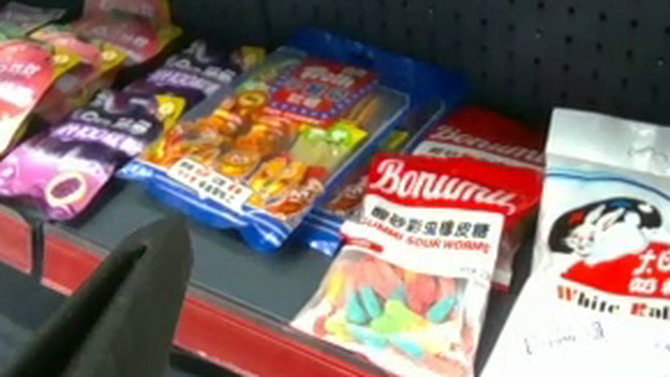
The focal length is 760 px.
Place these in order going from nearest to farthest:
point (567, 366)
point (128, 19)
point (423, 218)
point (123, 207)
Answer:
point (567, 366)
point (423, 218)
point (123, 207)
point (128, 19)

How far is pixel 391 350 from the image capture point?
18.36 inches

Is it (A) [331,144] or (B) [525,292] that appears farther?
(A) [331,144]

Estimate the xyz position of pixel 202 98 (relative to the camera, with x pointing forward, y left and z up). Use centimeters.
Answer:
(70.0, 11.2, 7.7)

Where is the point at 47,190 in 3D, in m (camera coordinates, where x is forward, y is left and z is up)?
(0.627, 0.221, -0.004)

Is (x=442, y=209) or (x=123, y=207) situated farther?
(x=123, y=207)

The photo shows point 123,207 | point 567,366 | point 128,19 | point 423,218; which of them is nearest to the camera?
point 567,366

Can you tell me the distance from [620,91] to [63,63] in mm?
490

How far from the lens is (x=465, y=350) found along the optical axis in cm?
44.9

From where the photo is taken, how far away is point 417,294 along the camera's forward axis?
1.582ft

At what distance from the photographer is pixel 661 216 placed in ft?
1.548

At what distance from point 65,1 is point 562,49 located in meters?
0.602

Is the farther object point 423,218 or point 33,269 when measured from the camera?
point 33,269

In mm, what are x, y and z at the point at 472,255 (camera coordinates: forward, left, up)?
(479, -90, -43)

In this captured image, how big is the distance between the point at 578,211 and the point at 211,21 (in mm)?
477

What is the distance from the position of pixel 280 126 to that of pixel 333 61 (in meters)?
0.095

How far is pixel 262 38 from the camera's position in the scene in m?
0.792

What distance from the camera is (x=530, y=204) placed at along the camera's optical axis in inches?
19.79

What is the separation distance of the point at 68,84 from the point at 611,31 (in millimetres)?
476

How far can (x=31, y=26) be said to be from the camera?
881 millimetres

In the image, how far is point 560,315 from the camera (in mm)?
448

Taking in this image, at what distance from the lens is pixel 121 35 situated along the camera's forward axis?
2.674 feet

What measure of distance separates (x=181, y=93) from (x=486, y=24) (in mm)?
276
